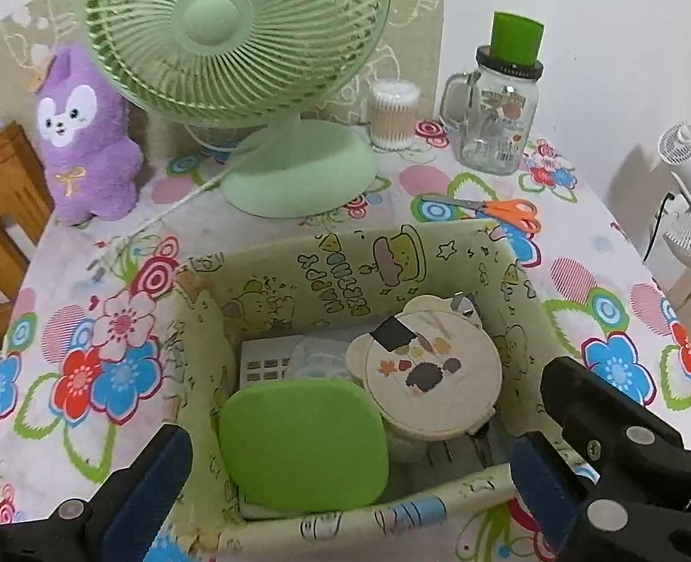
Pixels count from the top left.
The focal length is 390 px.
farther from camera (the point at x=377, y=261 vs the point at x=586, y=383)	the point at x=377, y=261
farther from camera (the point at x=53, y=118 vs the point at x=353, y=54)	the point at x=53, y=118
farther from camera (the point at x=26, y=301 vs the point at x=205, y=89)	the point at x=26, y=301
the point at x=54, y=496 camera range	0.21 metres
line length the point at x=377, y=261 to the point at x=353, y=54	0.15 metres
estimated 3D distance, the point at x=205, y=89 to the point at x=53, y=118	0.25 metres
